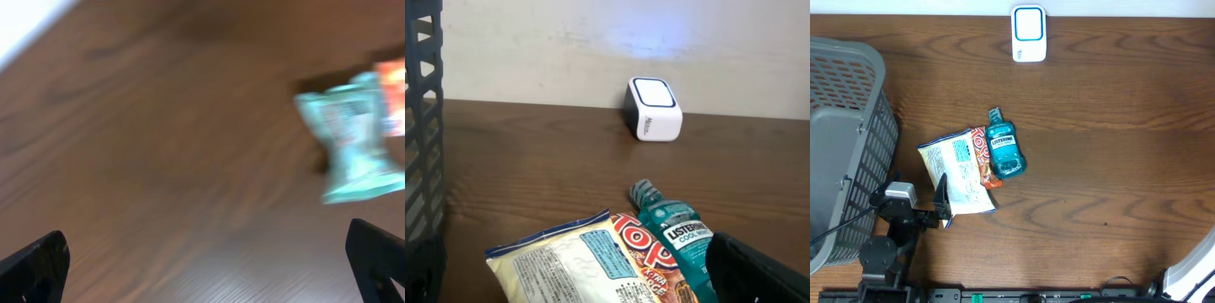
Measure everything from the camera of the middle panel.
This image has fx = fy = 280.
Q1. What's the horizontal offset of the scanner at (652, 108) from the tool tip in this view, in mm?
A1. For the scanner at (652, 108): 137 mm right.

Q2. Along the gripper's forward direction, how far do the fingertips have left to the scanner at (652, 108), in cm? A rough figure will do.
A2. Around 40 cm forward.

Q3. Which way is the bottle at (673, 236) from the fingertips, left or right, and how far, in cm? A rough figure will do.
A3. Something like 10 cm right.

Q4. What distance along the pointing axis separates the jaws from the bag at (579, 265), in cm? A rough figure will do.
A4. Looks like 9 cm.

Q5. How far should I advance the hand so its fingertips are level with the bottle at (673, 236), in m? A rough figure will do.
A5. 0.14 m ahead.

